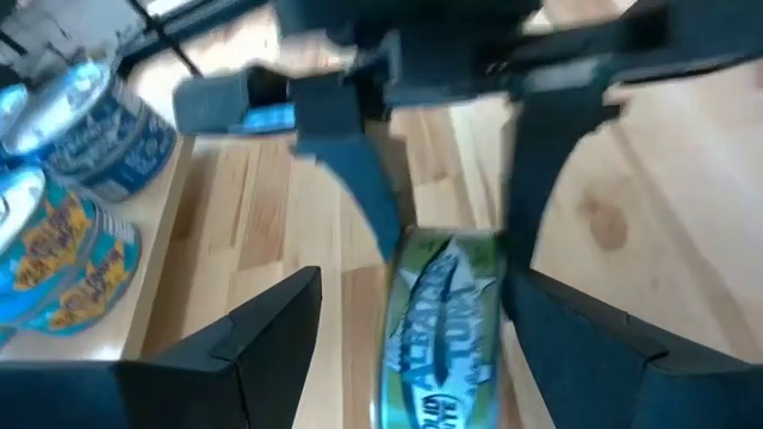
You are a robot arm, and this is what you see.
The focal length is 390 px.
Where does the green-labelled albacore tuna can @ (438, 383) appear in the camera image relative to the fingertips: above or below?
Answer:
below
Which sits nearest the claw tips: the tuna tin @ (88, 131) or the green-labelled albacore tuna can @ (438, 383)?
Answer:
the green-labelled albacore tuna can
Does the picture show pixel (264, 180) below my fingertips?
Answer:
no
